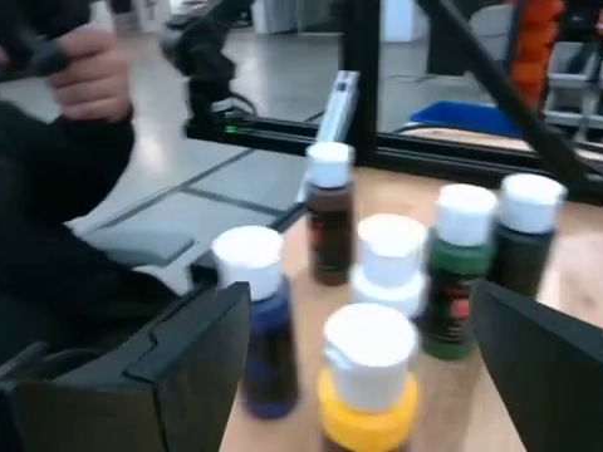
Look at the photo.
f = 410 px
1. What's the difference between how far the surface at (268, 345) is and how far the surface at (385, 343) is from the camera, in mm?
60
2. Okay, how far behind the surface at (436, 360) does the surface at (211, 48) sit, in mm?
309
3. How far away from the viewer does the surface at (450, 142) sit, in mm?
470
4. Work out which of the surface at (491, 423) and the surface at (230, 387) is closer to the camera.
surface at (230, 387)
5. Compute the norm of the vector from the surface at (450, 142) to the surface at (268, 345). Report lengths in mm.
376
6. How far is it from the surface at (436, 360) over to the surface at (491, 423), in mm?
44
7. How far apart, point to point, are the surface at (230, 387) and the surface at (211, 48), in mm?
534
